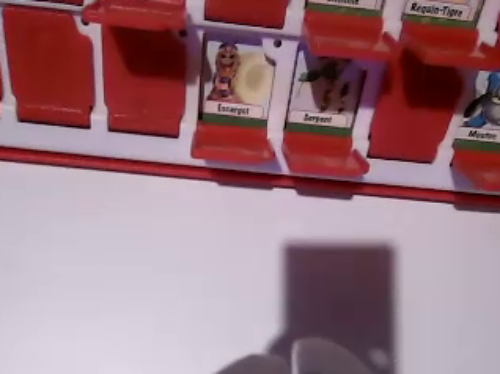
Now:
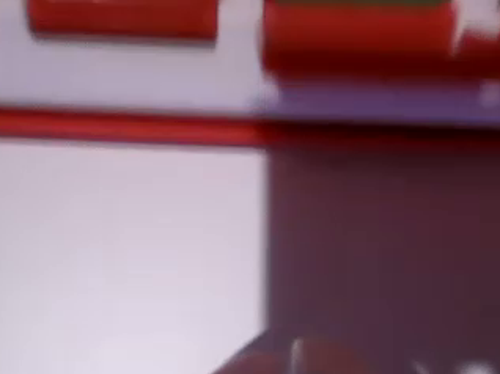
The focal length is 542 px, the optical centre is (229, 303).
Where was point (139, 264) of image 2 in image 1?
[142, 225]
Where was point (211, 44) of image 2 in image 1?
[176, 139]
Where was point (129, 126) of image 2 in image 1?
[141, 167]
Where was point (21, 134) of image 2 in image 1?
[95, 168]
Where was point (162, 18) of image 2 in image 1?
[158, 129]
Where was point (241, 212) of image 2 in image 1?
[186, 206]
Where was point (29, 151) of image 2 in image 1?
[96, 175]
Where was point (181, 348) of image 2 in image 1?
[159, 260]
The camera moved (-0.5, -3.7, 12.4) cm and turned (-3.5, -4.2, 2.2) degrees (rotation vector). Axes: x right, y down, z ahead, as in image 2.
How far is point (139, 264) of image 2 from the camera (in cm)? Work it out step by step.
Match in image 1: (142, 225)
Lens distortion: small
With the camera's turn undone = (142, 225) rotated by (3.5, 4.2, -2.2) degrees = (178, 194)
Parallax in y = 194 - 264 = -70 px
Pixels from centre = 194 - 303 = -109 px
Depth = (focal length · move down - pixels from centre · move ahead) / parallax = (542 · (-3.7) - (-109) · 12.4) / (-70) = (-2005.4 - (-1351.6)) / (-70) = -653.8 / (-70) = 9.3 cm
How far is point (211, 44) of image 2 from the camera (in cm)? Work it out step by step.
Match in image 1: (176, 139)
Lens distortion: small
With the camera's turn undone = (176, 139) rotated by (3.5, 4.2, -2.2) degrees = (208, 104)
Parallax in y = 104 - 44 = 60 px
Pixels from centre = 104 - 303 = -199 px
Depth = (focal length · move down - pixels from centre · move ahead) / parallax = (542 · (-3.7) - (-199) · 12.4) / 60 = (-2005.4 - (-2467.6)) / 60 = 462.2 / 60 = 7.7 cm
